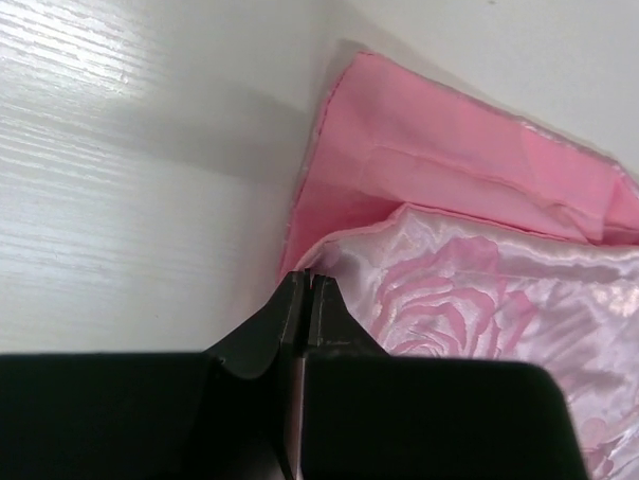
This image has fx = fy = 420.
> how much further is point 432,231 than point 172,27 from the cam
Give it in cm.
6.0 cm
> From this vantage point, how far off is point 103,60, in cm?
13.5 cm
> Point 281,80 and point 589,182: which one is nearer to the camera?
point 281,80
> How far do you reckon point 316,146 is from point 172,27, in cm?
6.6 cm
> need distance point 281,80 to point 103,60
Give it in cm.
6.0 cm
> If I'm looking through this camera, how far away is point 281,141, in cm?
16.5 cm
> At what distance from the camera does point 316,146 appear, in cm?
16.9 cm
> Give me the direct distance from point 589,182 to point 281,141. Give it in cm.
16.8 cm
